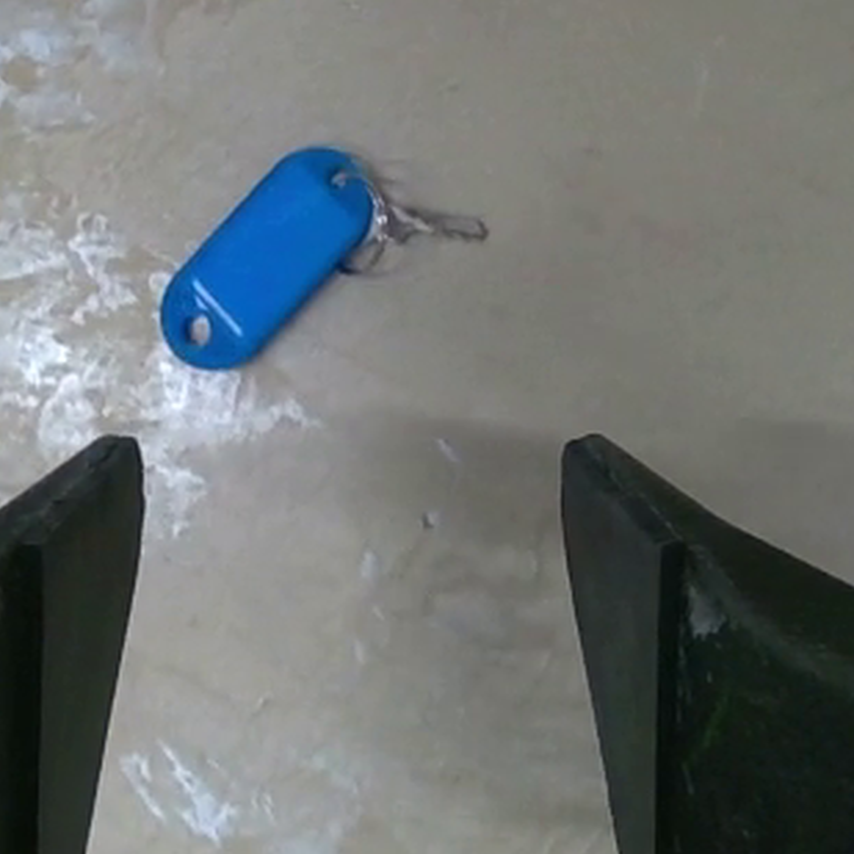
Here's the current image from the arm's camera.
open gripper how much for the blue clip at (280,244)?
Answer:
0.021 metres
The length of the blue clip at (280,244) is what?
Answer:
0.049 metres
